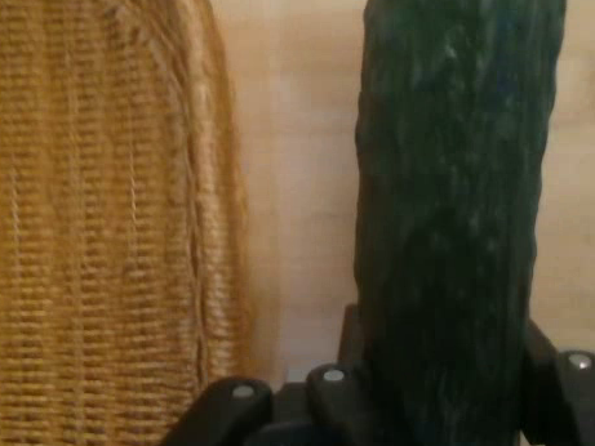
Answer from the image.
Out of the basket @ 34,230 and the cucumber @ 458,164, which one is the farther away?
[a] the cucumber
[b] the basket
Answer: [b]
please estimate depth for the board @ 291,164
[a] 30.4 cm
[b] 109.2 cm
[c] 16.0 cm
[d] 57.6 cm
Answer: [a]
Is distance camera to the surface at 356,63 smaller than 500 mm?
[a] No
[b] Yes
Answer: [b]
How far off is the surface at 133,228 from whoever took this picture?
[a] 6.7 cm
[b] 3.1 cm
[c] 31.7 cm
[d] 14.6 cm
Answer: [c]
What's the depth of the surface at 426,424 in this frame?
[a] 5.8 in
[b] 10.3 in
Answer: [a]
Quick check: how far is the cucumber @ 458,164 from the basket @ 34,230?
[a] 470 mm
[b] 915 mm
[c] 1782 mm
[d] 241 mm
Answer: [d]
